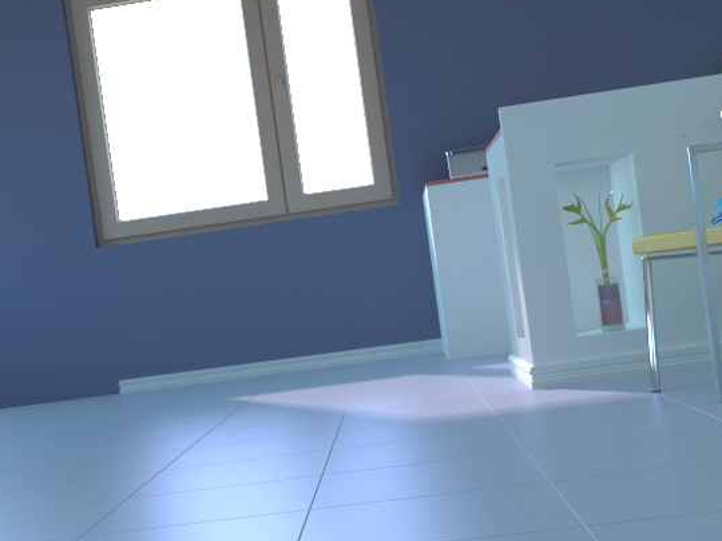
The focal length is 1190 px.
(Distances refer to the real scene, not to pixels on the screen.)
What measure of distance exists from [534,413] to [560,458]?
0.70 m

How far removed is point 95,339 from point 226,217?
2.85 feet

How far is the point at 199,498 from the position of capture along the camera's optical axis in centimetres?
217

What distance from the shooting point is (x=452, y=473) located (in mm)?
2111

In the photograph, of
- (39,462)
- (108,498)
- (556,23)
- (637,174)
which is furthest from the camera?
(556,23)

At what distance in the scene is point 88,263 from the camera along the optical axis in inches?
222

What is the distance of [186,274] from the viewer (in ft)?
18.5

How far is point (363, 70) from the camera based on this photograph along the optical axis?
5664 millimetres

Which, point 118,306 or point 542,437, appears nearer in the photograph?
point 542,437

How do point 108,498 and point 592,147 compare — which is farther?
point 592,147

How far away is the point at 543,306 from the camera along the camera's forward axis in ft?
11.1

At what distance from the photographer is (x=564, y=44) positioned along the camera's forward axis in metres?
5.60

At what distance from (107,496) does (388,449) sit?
0.60 meters

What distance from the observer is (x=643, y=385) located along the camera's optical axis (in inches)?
123

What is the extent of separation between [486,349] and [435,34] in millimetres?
1566

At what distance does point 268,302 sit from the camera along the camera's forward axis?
5.62 metres

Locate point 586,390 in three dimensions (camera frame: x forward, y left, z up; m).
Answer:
(3.17, -0.59, -0.32)

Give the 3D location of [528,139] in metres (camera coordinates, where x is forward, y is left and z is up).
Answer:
(3.40, -0.47, 0.37)

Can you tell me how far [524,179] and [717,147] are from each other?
33.6 inches

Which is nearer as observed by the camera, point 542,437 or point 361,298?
point 542,437

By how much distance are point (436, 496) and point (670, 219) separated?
5.67ft

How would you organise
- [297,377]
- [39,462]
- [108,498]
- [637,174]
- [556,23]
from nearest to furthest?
[108,498]
[39,462]
[637,174]
[297,377]
[556,23]

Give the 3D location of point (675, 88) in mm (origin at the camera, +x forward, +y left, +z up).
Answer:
(3394, -868, 501)
